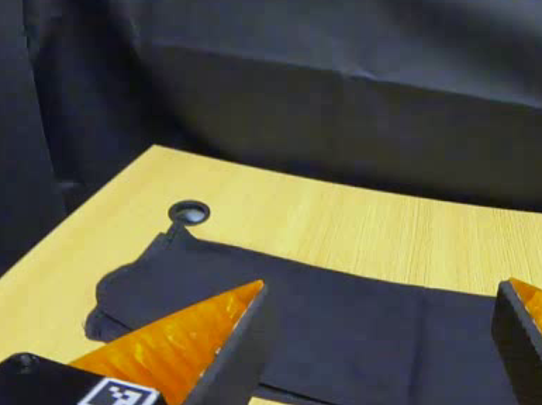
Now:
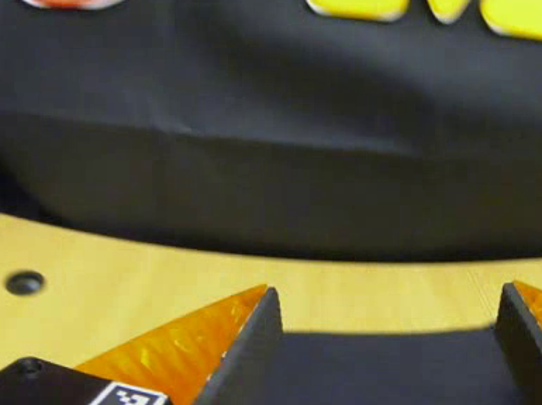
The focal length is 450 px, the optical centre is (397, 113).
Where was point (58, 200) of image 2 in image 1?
[225, 135]
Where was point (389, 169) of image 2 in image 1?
[540, 124]
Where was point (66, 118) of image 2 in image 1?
[247, 57]
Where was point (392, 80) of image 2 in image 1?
out of view
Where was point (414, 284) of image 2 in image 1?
[541, 228]
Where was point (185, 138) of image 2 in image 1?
[364, 82]
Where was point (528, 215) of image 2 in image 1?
out of view
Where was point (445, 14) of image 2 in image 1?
out of view
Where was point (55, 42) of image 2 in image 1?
out of view
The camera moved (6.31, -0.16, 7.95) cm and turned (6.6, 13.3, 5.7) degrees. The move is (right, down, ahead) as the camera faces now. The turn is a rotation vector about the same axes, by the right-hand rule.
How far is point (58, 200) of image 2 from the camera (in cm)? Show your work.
Same point in image 1: (225, 135)
Lens distortion: too large to triangulate
Depth by eye: about 45.9 cm
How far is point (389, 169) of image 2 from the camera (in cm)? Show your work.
Same point in image 1: (540, 124)
Lens distortion: too large to triangulate
Depth by eye: about 49.3 cm
